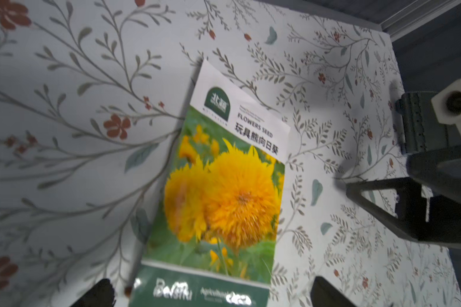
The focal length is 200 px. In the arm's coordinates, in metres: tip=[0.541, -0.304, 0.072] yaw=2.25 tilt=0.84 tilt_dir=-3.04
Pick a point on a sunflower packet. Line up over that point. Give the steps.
Sunflower packet: pixel (207, 261)
Going straight down, the gripper lands at: (175, 269)
Error right in the image ≈ 0.026 m
Error up in the image ≈ 0.002 m
Image right, in the arm's axes = (cos(yaw), sin(yaw)) = (cos(2.25), sin(2.25)) = (-0.628, 0.778)
Image up, in the arm's axes = (-sin(yaw), cos(yaw)) = (-0.778, -0.628)
Move = error right × image right + error up × image up = 0.026 × (-0.628, 0.778) + 0.002 × (-0.778, -0.628) = (-0.018, 0.019) m
Goal = tip + move = (0.541, -0.304) + (-0.018, 0.019) = (0.523, -0.285) m
Length of the move = √((-0.018)² + 0.019²) = 0.026 m
Lined up before the move (within 0.02 m)? 0.026 ≥ 0.02, so no
